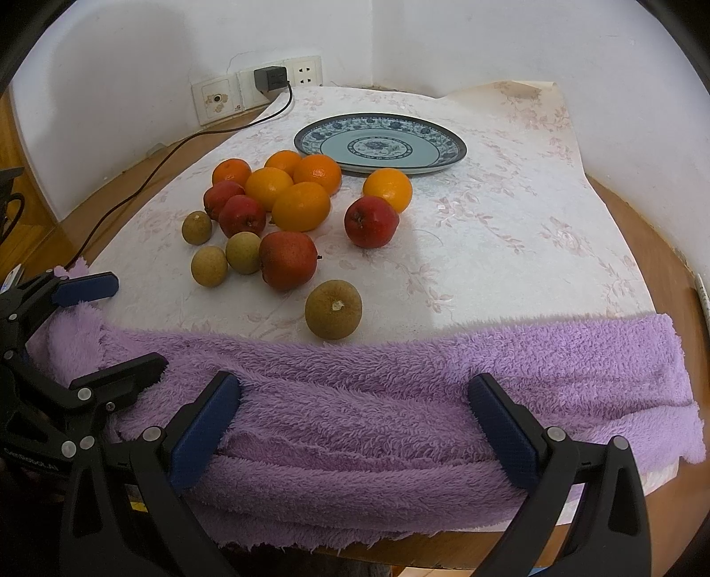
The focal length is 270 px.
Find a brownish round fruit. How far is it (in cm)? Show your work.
Position in the image: (333, 305)
Edges: (333, 279), (333, 339)
Size in pixels = 339 - 279 = 60 px
True size ≈ 2.6 cm
Depth = focal length × true size / size in pixels = 270 × 2.6 / 60 = 11.7 cm
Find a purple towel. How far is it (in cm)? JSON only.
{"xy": [346, 443], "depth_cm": 8.5}
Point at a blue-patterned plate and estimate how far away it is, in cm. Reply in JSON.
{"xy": [368, 141], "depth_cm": 26.8}
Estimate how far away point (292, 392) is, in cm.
10.1
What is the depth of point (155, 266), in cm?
16.6
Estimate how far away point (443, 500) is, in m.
0.064
